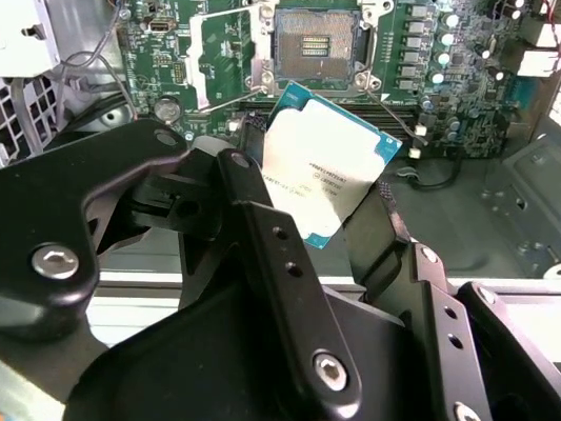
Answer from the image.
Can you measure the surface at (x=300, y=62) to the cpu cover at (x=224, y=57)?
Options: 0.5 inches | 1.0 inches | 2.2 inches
2.2 inches

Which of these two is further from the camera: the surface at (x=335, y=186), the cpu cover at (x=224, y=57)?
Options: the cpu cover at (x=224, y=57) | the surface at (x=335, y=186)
the cpu cover at (x=224, y=57)

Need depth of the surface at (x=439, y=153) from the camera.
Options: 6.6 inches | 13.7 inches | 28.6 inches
13.7 inches

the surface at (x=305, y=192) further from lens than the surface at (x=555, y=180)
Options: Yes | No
No

